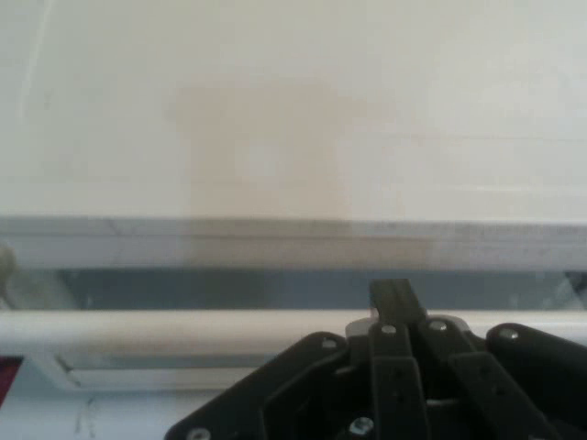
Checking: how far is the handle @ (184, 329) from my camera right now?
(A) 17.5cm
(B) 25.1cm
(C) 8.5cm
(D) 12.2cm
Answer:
(B) 25.1cm
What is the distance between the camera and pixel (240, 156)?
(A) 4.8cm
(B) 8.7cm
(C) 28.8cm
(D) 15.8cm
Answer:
(C) 28.8cm
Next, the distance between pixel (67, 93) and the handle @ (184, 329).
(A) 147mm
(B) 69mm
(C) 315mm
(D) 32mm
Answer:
(A) 147mm
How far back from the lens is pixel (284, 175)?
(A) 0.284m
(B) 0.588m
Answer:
(A) 0.284m
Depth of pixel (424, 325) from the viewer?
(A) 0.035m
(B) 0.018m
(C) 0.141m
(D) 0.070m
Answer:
(C) 0.141m
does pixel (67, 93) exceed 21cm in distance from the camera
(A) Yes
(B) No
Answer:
(A) Yes
